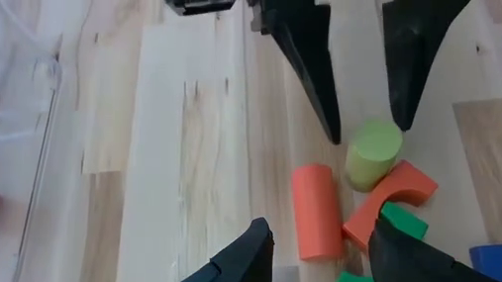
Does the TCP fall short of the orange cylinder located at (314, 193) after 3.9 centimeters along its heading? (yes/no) Yes
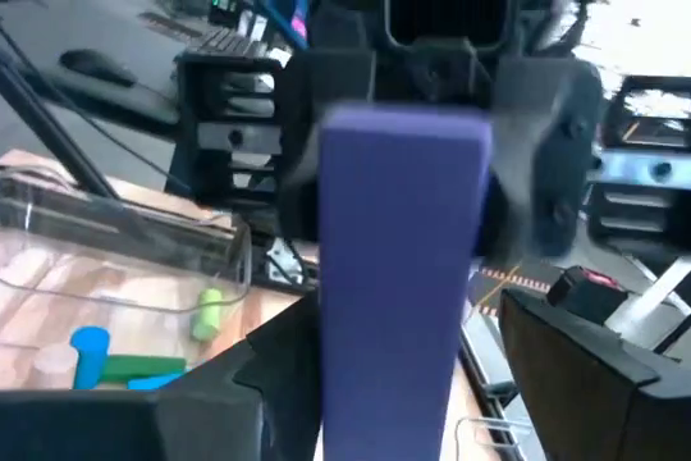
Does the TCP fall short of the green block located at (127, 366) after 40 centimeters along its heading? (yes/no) No
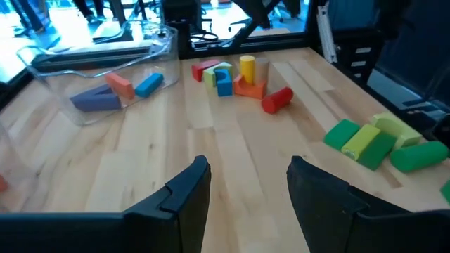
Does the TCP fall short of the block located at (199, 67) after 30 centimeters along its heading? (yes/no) Yes
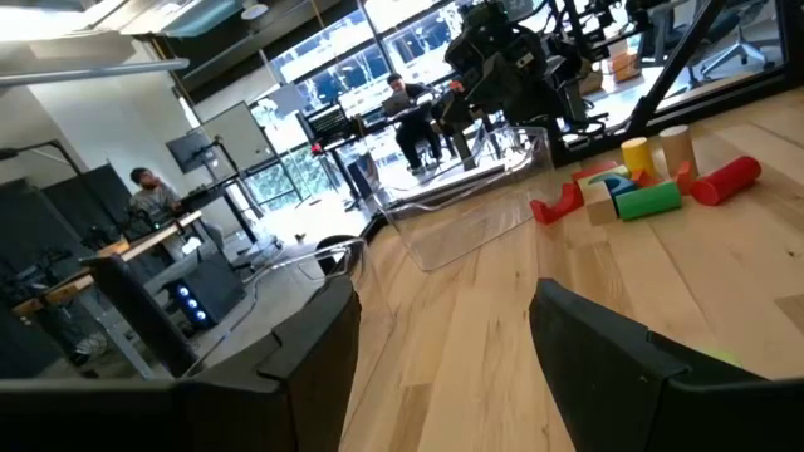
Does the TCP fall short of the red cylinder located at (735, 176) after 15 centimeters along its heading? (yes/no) Yes
